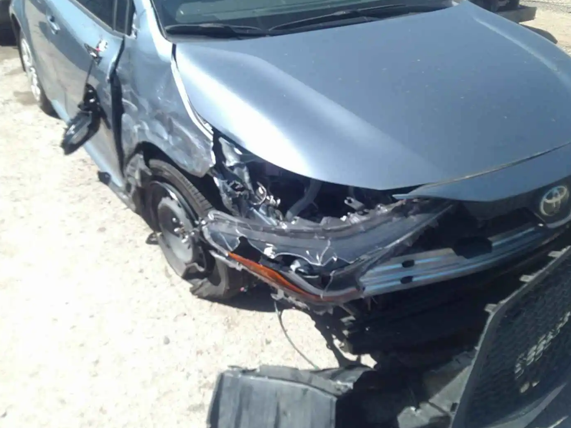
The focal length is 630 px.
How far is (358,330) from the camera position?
2355mm

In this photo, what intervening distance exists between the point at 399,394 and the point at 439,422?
0.19 meters

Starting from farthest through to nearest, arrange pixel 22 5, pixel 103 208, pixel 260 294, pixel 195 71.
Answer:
pixel 22 5 > pixel 103 208 > pixel 260 294 > pixel 195 71

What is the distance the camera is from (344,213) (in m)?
2.53

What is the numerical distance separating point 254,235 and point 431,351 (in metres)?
0.84

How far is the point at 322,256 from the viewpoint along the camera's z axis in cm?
214

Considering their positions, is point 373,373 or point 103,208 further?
point 103,208

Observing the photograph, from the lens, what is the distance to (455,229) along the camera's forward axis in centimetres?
238

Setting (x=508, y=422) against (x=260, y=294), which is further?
(x=260, y=294)

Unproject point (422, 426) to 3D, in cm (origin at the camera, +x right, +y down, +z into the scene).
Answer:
(49, 75, 223)

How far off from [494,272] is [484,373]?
1.39ft

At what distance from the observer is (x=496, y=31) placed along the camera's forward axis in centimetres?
322

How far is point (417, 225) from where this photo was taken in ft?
7.26

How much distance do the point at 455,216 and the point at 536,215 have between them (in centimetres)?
30

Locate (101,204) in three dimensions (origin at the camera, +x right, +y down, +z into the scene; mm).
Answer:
(-1242, -65, 4259)

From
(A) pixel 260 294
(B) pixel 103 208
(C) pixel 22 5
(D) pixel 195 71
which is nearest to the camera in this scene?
(D) pixel 195 71

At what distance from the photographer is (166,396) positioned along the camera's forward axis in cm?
285

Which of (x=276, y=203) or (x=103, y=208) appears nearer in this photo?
(x=276, y=203)

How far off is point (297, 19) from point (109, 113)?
3.67 ft

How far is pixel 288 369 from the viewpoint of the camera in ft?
7.52

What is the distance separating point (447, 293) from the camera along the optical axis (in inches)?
94.3

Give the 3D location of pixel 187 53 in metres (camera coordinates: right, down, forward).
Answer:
(-0.44, -0.72, 2.79)

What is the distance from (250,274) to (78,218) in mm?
1620
